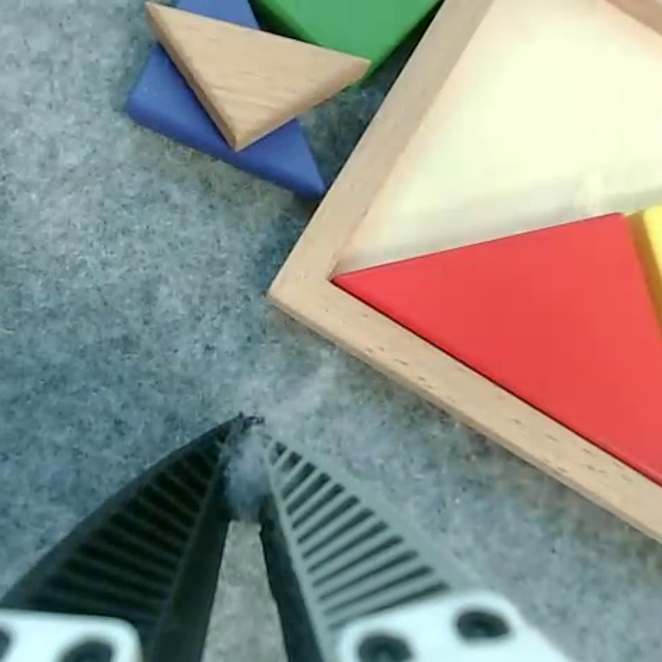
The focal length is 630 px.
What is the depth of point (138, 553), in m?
0.09
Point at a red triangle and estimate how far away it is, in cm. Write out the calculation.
Position in the image: (550, 323)
Opposite edges: (519, 397), (627, 221)
Size in the image = √((627 - 519)² + (397 - 221)²) = 206 px
True size ≈ 4.8 cm
Depth = focal length · true size / size in the image = 630 · 4.8 / 206 = 14.7 cm
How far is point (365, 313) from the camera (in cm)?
13.6
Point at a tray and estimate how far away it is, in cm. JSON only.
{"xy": [396, 338], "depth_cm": 13.6}
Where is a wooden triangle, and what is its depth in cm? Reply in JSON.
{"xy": [243, 72], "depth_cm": 13.3}
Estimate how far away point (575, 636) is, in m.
0.14
